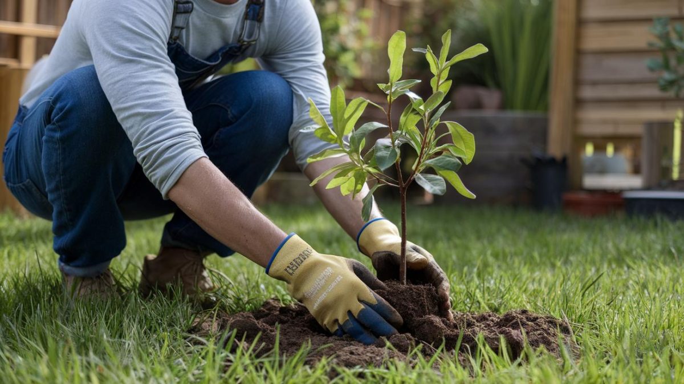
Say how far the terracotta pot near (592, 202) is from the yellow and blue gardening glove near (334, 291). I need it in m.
2.20 m

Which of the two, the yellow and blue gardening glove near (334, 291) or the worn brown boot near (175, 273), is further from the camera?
The worn brown boot

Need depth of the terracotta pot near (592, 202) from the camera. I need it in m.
3.71 m

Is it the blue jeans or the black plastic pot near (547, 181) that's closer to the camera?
The blue jeans

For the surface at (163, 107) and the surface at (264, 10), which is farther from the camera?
The surface at (264, 10)

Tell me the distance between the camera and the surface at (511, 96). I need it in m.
4.75 m

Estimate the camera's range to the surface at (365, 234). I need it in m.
1.93 m

